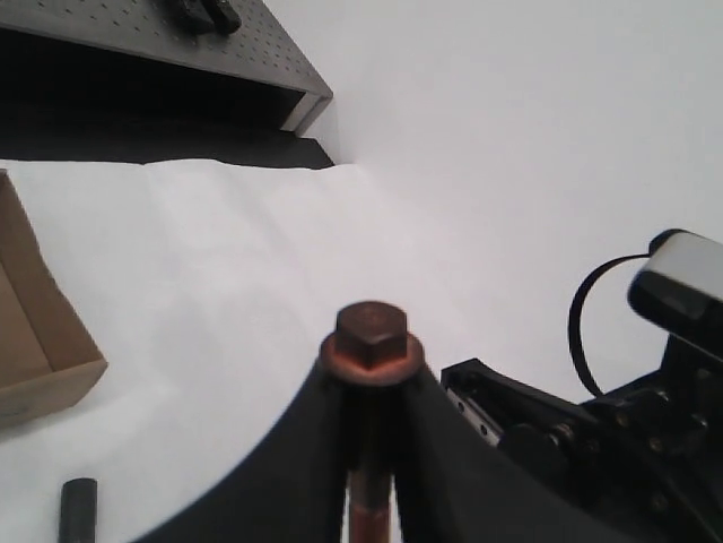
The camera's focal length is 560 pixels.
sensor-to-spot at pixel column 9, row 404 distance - 0.276 m
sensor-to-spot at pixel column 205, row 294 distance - 0.470 m
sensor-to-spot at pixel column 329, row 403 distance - 0.093 m
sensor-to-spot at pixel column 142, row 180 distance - 0.502 m
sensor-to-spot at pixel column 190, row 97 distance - 0.617 m
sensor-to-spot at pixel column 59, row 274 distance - 0.389 m
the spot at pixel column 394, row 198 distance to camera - 0.772 m
